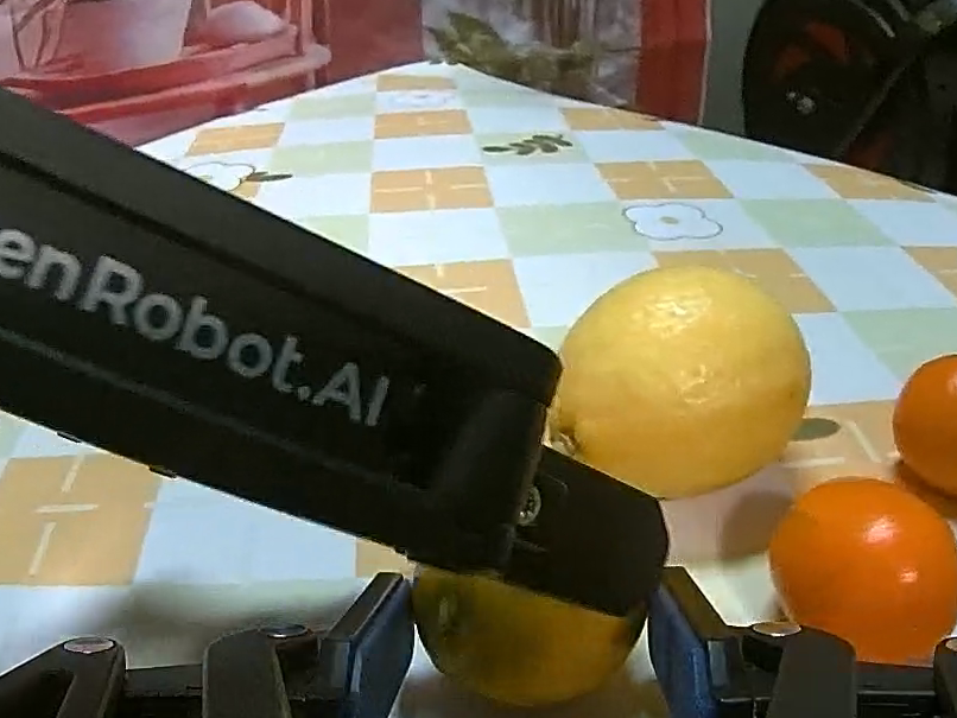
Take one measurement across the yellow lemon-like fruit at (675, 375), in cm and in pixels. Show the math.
Real span ~ 5.8 cm
Endpoints: (574, 324), (793, 434)
Apparent span = sqrt((793 - 574)**2 + (434 - 324)**2) = 245 px
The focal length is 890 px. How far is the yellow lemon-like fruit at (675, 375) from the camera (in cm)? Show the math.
Distance = focal length * real span / apparent span = 890 * 5.8 / 245 = 21.1 cm
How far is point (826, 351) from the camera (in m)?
0.28
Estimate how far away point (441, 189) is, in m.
0.41
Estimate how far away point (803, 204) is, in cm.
39.4
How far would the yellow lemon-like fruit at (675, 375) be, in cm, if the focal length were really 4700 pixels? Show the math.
Distance = focal length * real span / apparent span = 4700 * 5.8 / 245 = 111.3 cm
